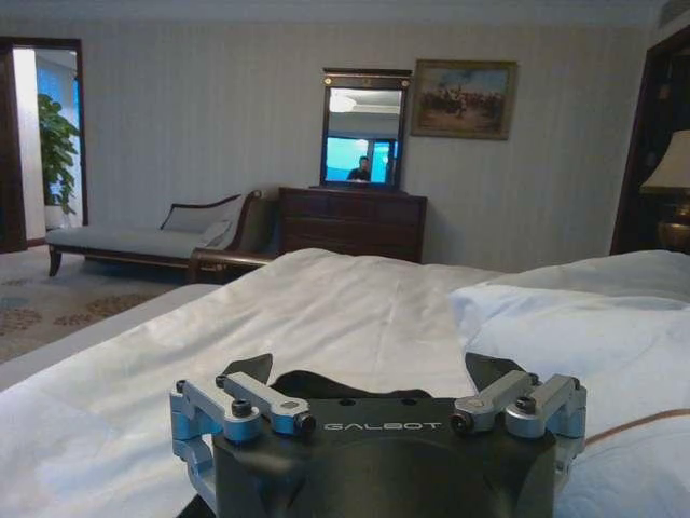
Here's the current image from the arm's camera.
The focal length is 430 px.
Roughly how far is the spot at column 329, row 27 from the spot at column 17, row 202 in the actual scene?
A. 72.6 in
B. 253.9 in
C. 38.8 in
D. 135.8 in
D.
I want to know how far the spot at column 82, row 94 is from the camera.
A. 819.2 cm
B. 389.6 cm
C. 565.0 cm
B.
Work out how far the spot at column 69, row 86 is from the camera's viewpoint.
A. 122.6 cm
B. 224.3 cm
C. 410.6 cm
C.
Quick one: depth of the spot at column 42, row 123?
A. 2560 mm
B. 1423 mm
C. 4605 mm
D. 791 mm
C.
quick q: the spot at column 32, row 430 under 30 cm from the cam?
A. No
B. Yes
A.
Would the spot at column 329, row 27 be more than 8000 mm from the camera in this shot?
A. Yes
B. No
B.
